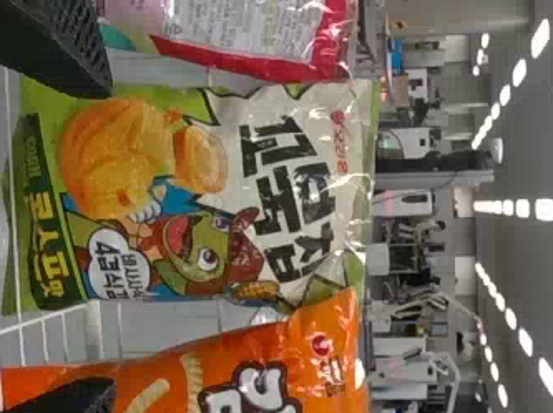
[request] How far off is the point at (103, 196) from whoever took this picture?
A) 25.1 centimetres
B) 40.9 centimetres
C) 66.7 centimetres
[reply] B)
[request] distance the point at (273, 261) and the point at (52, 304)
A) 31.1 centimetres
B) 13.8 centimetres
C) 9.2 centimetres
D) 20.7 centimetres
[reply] B)
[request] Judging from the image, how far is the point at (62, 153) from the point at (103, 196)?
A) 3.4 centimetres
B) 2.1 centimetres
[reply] A)
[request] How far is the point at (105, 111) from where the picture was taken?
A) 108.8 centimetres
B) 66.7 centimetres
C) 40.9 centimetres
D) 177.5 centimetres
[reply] C)
